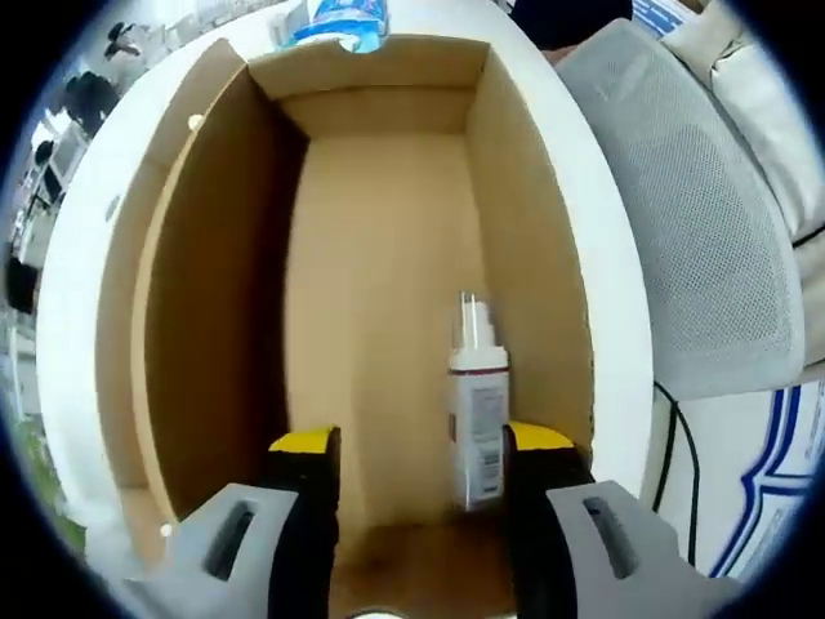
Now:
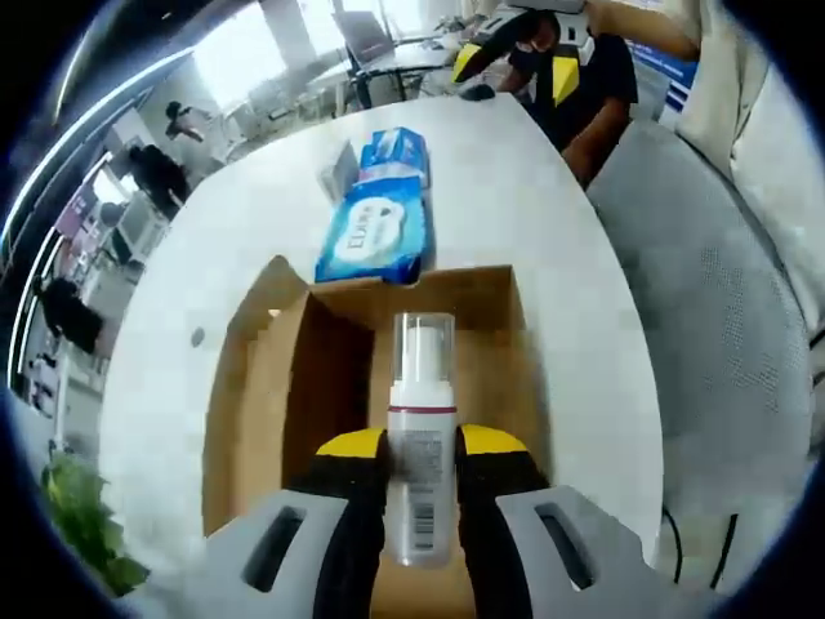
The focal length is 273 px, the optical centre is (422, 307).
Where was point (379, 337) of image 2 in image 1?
[315, 146]
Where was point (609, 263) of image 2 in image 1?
[575, 123]
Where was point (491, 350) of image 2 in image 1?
[449, 158]
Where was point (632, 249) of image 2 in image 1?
[598, 123]
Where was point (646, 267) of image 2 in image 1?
[613, 140]
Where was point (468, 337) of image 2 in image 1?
[421, 144]
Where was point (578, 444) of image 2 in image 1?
hidden
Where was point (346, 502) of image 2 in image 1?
on the gripper
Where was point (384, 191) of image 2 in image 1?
[339, 31]
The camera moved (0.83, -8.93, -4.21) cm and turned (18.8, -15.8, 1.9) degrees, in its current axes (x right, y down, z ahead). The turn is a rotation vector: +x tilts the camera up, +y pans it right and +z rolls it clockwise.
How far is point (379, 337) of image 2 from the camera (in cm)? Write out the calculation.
Same point in image 1: (315, 146)
Lens distortion: too large to triangulate
Depth by eye ≈ 26.6 cm
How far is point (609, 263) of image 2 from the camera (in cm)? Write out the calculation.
Same point in image 1: (575, 123)
Lens distortion: too large to triangulate
Depth by eye ≈ 26.1 cm
